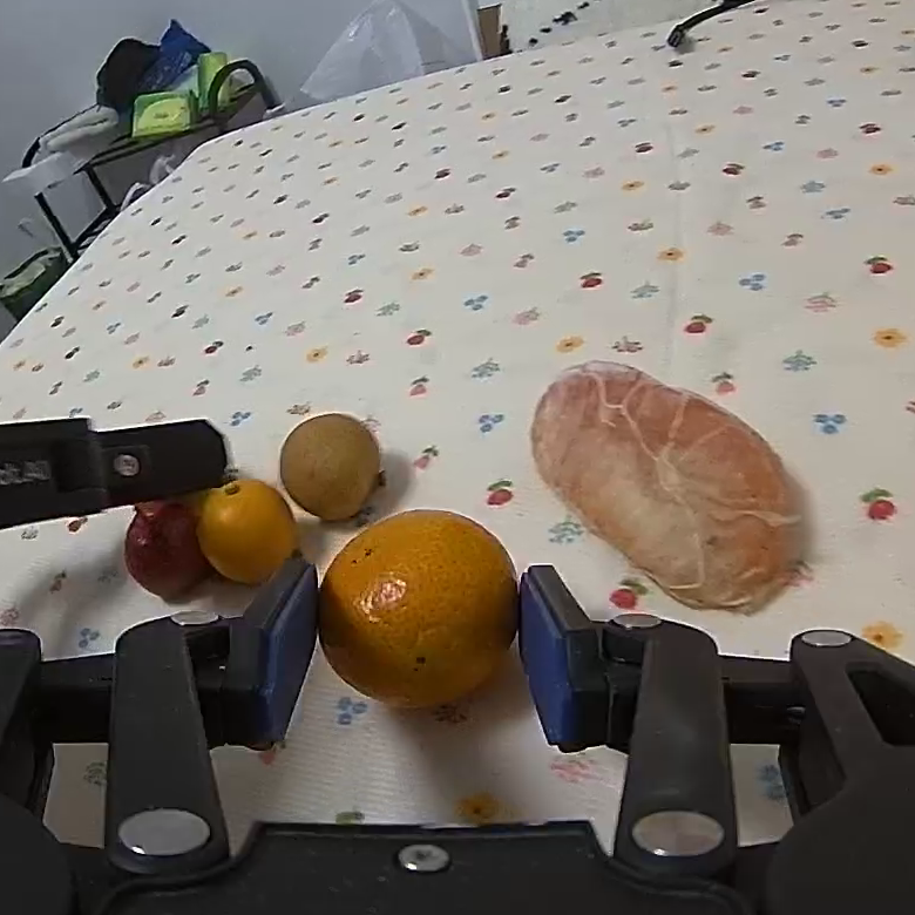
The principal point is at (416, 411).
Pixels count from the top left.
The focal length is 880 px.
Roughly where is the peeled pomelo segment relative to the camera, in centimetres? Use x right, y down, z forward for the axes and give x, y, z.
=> (4.9, 2.6, 16.9)
